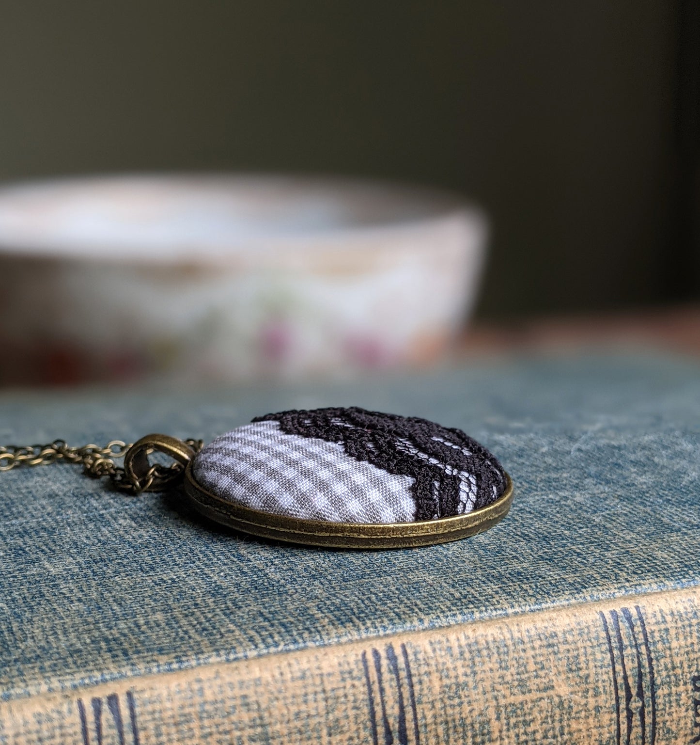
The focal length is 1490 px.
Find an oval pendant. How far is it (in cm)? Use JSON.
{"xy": [350, 481], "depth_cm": 16.9}
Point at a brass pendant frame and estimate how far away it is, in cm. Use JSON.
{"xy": [347, 530], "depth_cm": 16.7}
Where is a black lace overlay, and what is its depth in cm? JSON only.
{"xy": [407, 453], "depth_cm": 17.4}
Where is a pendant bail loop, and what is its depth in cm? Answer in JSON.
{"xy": [156, 471], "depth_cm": 18.8}
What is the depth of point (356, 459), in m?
0.172
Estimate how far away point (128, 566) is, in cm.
16.7
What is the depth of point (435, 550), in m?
0.170
